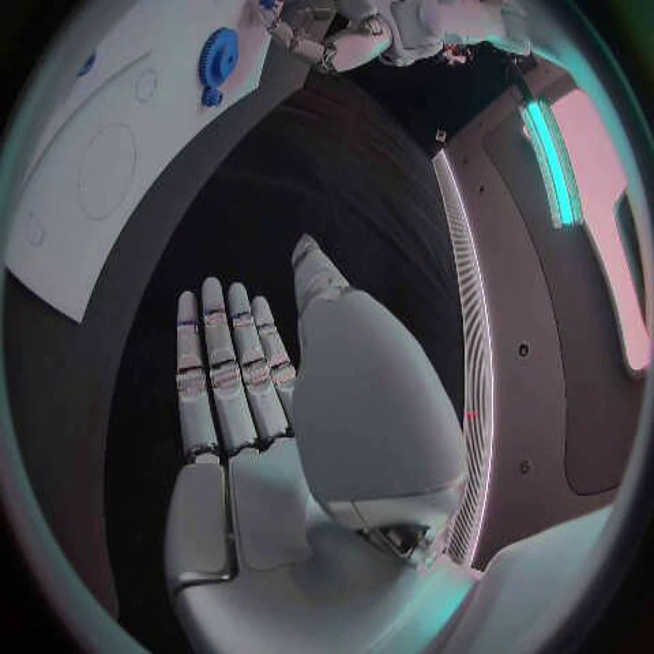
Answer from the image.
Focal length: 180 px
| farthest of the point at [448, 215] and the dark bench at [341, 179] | The point at [448, 215]. |
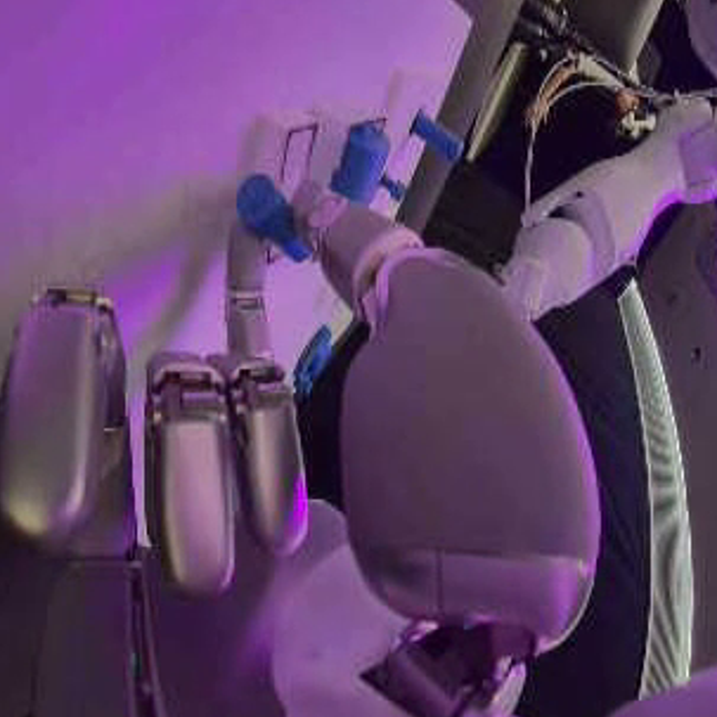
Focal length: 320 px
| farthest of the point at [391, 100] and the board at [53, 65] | The point at [391, 100]. |
